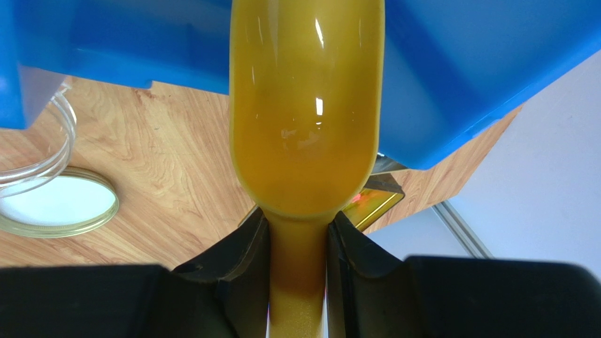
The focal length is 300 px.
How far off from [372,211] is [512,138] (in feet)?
0.962

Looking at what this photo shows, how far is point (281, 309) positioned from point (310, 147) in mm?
62

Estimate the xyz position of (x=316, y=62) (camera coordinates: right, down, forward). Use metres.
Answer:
(0.007, -0.038, 0.108)

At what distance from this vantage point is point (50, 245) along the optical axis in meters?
0.293

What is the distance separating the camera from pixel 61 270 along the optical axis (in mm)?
33

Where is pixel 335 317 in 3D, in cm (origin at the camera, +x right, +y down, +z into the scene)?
(1.0, 3.8, 7.7)

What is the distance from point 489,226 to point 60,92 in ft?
2.442

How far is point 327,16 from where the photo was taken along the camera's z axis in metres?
0.105

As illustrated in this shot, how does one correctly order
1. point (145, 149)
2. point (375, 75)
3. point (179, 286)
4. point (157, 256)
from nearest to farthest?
point (179, 286) < point (375, 75) < point (145, 149) < point (157, 256)

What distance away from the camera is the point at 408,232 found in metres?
0.736

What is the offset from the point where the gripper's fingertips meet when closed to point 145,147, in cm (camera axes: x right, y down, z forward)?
(-12.4, -3.4, 9.8)

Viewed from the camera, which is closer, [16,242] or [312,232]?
[312,232]

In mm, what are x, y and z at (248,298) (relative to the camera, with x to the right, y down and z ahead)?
(-12, 31, 72)

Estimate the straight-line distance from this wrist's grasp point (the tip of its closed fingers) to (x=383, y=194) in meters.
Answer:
0.304

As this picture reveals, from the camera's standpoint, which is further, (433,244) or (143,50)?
(433,244)

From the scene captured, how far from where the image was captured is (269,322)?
0.378ft

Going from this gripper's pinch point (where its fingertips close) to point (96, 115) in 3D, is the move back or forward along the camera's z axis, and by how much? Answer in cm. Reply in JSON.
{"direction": "forward", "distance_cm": 6.0}

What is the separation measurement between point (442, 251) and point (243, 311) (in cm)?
75.4

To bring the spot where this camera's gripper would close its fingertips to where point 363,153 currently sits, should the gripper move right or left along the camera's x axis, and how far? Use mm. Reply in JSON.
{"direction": "right", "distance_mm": 26}

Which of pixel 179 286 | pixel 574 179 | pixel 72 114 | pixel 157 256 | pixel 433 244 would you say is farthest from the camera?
pixel 433 244

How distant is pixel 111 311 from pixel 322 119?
92 millimetres

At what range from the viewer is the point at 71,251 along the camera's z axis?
0.313 meters

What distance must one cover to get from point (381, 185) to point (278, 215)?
0.287 m

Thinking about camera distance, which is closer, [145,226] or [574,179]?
[145,226]

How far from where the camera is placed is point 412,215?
2.491ft

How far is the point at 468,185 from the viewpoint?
663 millimetres

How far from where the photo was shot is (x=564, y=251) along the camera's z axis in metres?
0.505
